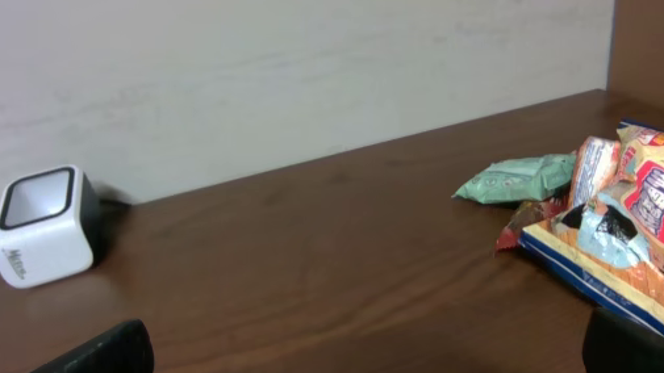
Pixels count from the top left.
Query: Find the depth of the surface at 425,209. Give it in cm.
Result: Roughly 44.8 cm.
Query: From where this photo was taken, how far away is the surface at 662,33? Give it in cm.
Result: Approximately 53.4 cm.
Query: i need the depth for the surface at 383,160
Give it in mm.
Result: Roughly 568 mm.
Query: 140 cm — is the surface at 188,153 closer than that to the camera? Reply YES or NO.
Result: YES.
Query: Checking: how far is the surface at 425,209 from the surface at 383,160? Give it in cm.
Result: About 13.7 cm.
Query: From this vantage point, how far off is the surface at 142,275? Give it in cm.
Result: 44.7 cm, roughly.
